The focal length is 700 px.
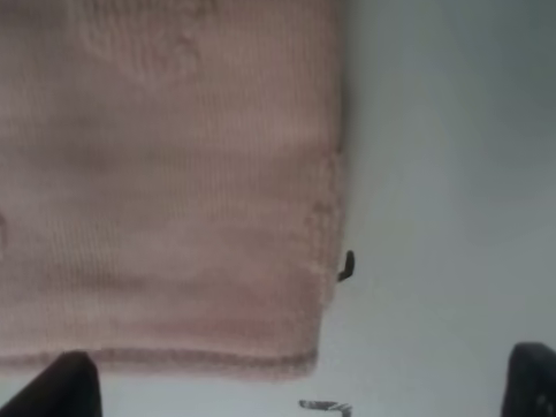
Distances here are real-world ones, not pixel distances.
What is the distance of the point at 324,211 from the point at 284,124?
0.019 m

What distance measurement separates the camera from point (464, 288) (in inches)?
5.78

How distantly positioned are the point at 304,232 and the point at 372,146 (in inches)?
0.85

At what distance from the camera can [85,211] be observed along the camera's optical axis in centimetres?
13.7

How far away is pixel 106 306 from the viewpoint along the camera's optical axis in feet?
0.472

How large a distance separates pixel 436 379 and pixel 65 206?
8.7 centimetres

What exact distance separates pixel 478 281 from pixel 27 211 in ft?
0.303

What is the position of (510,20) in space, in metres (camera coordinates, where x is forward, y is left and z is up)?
(0.128, -0.042, 0.034)

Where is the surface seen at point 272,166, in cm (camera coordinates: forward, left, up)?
(13.5, 0.1, 0.8)

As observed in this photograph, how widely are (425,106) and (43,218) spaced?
7.7 cm

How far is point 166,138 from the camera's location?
0.133 m

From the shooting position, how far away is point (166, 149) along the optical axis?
0.438 ft

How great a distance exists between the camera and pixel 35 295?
0.142 m

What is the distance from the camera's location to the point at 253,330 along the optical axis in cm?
14.8

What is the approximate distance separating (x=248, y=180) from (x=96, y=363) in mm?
52

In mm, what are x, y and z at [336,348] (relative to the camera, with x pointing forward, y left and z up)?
(152, -13, -30)

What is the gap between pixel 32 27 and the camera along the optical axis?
12.5 cm

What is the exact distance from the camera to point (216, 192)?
13.7cm
